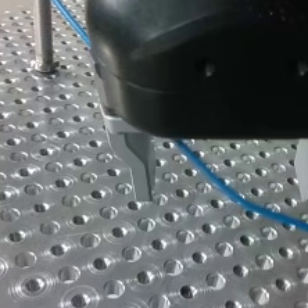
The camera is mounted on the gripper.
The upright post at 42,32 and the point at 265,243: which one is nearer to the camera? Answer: point at 265,243
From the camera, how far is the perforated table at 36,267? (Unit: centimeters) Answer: 18.2
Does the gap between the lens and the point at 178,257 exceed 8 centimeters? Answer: Yes
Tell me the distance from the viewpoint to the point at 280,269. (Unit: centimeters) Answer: 19.3
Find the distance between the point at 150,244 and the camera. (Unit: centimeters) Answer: 19.8
